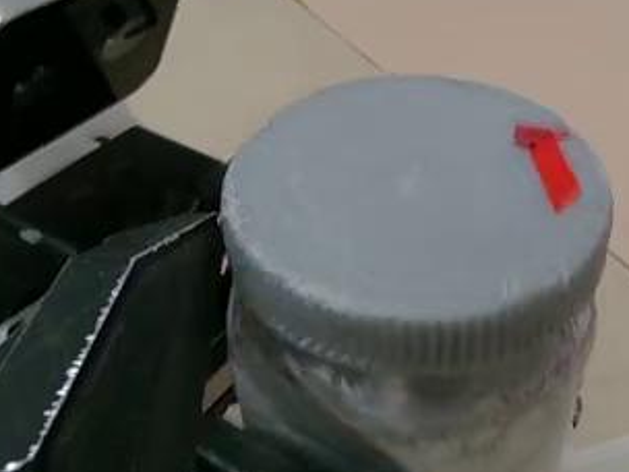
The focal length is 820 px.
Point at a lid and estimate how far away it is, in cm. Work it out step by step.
Location: (396, 232)
Edge pixels: (222, 224), (609, 224)
Span in pixels = 609 − 222 = 387 px
Real span ≈ 4.4 cm
Distance = focal length × real span ÷ span in pixels = 820 × 4.4 ÷ 387 = 9.3 cm
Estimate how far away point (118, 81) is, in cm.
14.7
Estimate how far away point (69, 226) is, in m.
0.15
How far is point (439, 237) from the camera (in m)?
0.09
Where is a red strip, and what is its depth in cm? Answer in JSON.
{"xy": [561, 187], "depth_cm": 9.6}
